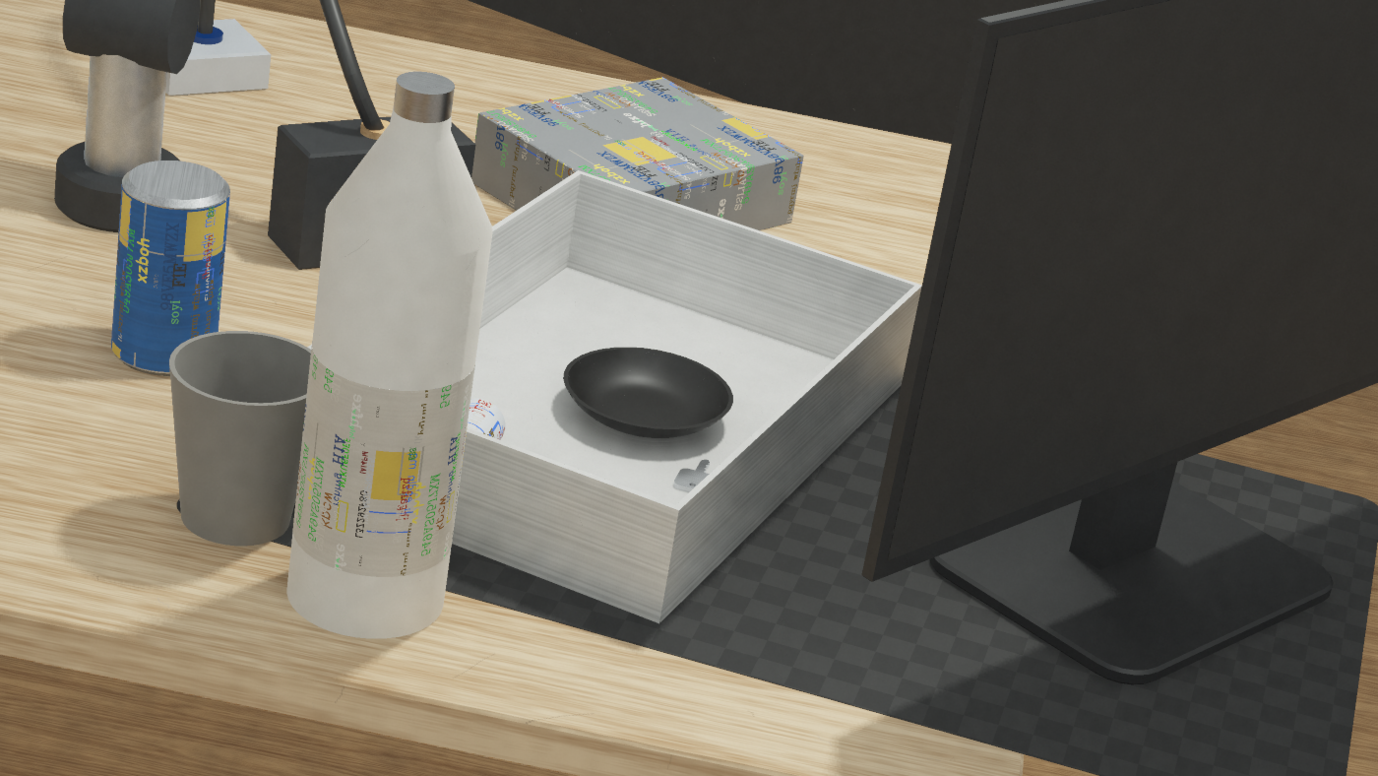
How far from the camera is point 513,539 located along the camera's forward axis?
1.680 metres

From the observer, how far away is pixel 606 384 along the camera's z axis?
6.193ft

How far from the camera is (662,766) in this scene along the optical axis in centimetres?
155.2

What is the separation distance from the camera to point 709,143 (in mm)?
2151

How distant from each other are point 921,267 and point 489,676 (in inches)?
26.65

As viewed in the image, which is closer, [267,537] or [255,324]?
[267,537]

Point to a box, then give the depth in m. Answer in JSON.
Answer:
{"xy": [640, 152], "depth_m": 2.117}

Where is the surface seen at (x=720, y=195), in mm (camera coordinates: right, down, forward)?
(22, -140, 2114)

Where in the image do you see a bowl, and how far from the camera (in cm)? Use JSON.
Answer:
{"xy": [648, 391], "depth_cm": 189.2}

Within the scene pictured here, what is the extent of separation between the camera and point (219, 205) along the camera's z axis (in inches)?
70.38

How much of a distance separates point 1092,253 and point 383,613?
433 millimetres

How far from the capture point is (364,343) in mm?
1517

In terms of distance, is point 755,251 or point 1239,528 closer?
point 1239,528

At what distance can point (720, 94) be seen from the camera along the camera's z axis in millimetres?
4972

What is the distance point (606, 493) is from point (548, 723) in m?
0.150

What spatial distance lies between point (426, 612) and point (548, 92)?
2.681 feet

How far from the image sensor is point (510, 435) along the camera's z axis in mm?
1820

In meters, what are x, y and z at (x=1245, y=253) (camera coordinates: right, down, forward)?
(0.325, -0.079, 1.703)

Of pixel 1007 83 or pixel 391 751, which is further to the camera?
pixel 391 751
